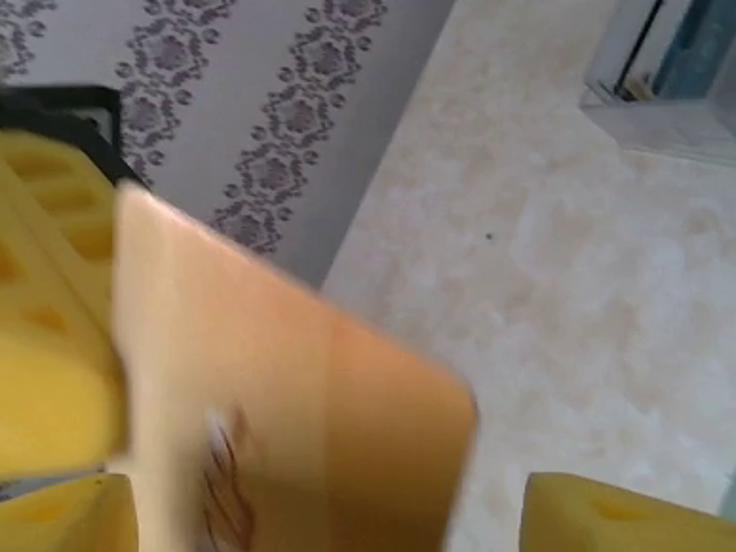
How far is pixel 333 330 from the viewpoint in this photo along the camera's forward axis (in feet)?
0.225

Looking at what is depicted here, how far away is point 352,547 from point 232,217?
2.107ft

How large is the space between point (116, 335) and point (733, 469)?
25.8cm

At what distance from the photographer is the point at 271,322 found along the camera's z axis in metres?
0.074

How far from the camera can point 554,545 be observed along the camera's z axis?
85 millimetres

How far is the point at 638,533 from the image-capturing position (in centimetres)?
7.7

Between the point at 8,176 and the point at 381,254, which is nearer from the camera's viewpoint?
the point at 8,176

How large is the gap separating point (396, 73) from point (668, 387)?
1.538ft

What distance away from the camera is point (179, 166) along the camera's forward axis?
668 mm

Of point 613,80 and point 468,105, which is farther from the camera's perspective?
point 468,105

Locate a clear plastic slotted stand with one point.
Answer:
[725,12]

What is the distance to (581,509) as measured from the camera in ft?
0.267

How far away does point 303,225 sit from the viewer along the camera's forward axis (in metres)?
0.723

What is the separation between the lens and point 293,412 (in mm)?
75

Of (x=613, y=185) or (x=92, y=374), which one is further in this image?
(x=613, y=185)

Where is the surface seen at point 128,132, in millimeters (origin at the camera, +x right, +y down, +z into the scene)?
(-212, -127, 644)

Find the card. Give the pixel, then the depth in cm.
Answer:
[290, 469], 7.8 cm

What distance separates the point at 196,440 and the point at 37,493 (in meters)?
0.018

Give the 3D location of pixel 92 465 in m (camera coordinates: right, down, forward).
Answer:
(-0.038, 0.026, 0.103)
